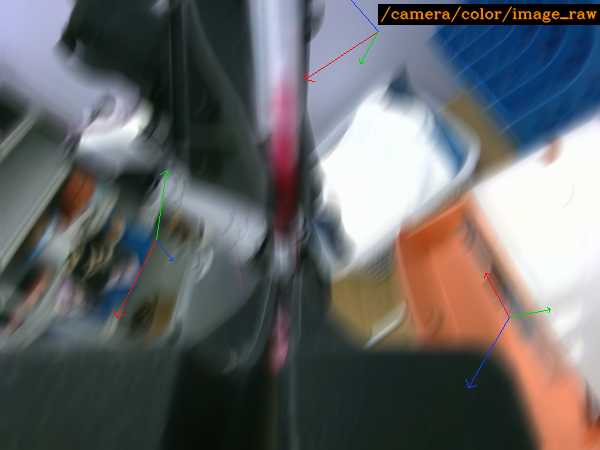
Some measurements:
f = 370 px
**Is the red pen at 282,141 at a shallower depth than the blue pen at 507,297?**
yes

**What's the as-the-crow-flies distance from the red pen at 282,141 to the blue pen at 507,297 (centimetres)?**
21.9 cm

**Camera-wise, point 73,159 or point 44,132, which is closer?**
point 73,159

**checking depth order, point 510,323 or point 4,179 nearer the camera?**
point 510,323

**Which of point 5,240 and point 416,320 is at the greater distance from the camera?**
point 5,240

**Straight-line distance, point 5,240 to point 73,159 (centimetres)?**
204.3 cm

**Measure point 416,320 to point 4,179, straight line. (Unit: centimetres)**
265.9 cm

